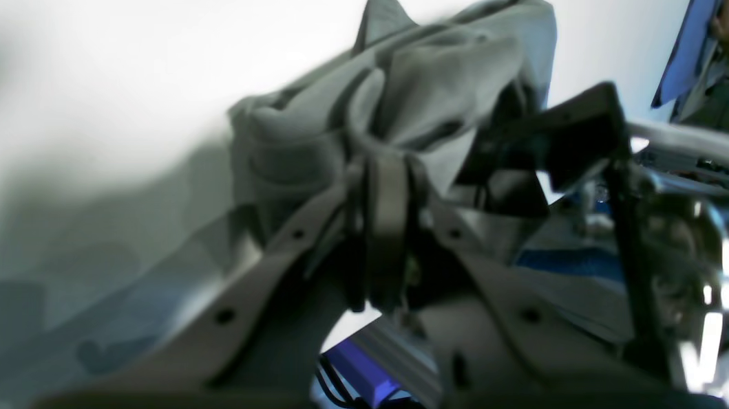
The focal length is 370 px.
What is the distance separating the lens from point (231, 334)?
0.207 feet

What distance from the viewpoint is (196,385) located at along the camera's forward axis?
5.4 centimetres

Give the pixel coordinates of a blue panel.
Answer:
(692, 25)

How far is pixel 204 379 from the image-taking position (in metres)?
0.055

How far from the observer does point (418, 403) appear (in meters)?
0.426

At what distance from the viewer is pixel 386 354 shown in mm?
431

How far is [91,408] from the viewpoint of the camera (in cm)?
4.3

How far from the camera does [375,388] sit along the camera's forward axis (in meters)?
0.435

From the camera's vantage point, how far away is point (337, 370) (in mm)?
487

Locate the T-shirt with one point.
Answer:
(430, 80)
